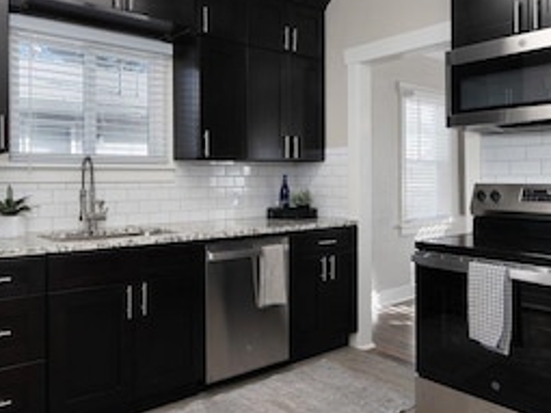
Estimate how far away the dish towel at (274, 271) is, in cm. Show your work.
Edge pixels: (271, 243), (271, 307)
Actual size ≈ 39.7 cm
Size in the image = 307 - 243 = 64 px
Focal length ≈ 530 px
Depth = focal length · actual size / size in the image = 530 · 39.7 / 64 = 328.8 cm
